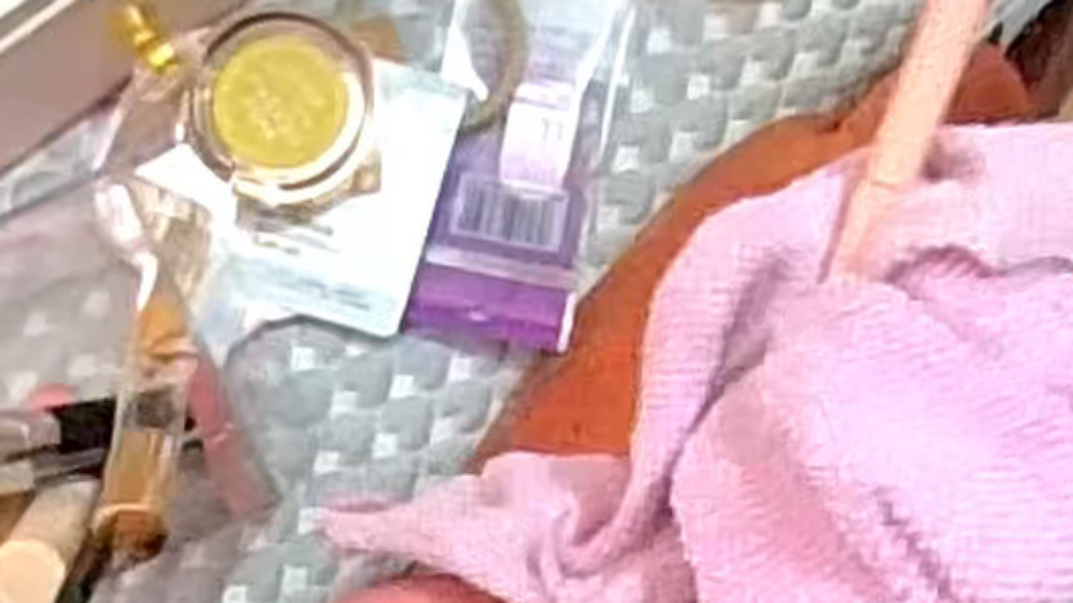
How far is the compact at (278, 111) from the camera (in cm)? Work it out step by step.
Edges: (278, 11), (278, 210)
Physical size: about 5.1 cm
Size in pixels = 210 - 11 = 199 px
Focal length: about 1490 px
Distance = focal length * physical size / size in pixels = 1490 * 5.1 / 199 = 38.2 cm
